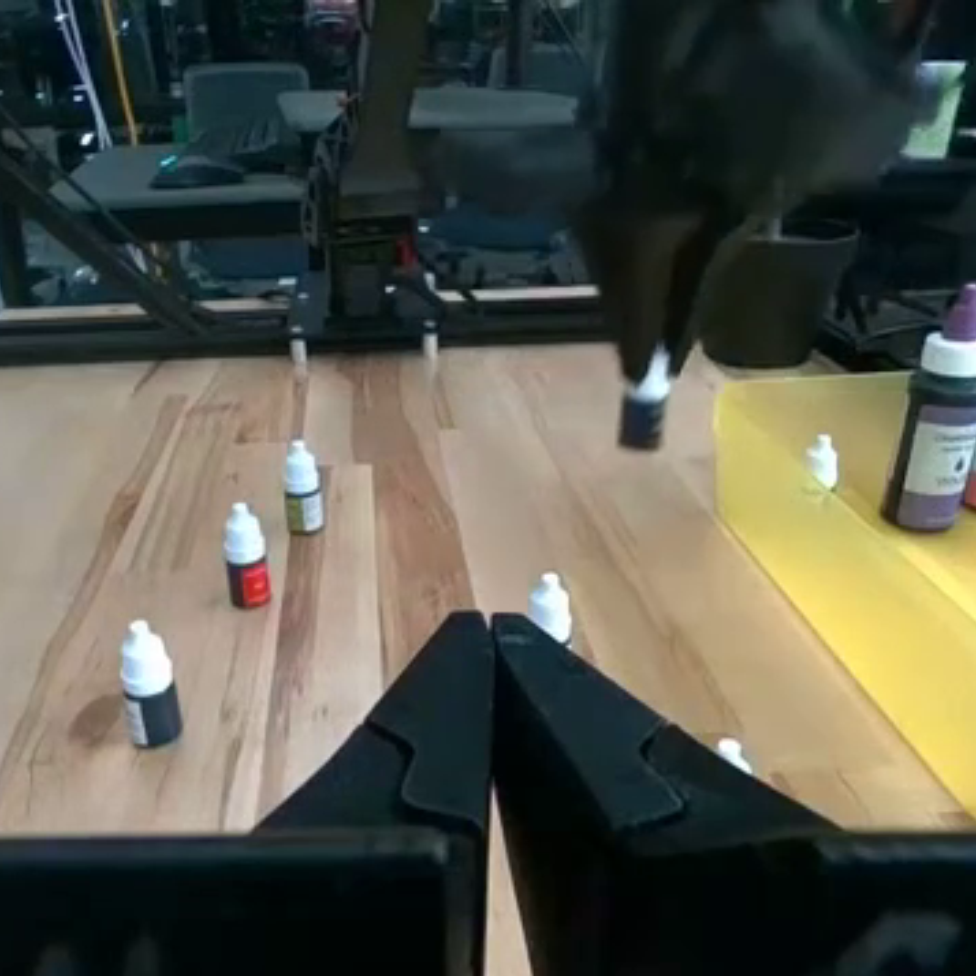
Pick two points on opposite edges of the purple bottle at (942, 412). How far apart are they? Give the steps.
Actual size: about 12.0 cm
Opposite edges: (914, 528), (974, 286)
Apparent size = sqrt((974 - 914)^2 + (528 - 286)^2) = 249 px
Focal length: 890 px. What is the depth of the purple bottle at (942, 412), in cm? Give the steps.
Distance from the camera = focal length * actual size / apparent size = 890 * 12.0 / 249 = 42.9 cm
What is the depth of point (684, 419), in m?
0.587
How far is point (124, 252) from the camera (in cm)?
70.7
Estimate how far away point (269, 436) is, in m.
0.583
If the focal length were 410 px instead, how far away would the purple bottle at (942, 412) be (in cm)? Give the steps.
Distance from the camera = focal length * actual size / apparent size = 410 * 12.0 / 249 = 19.8 cm
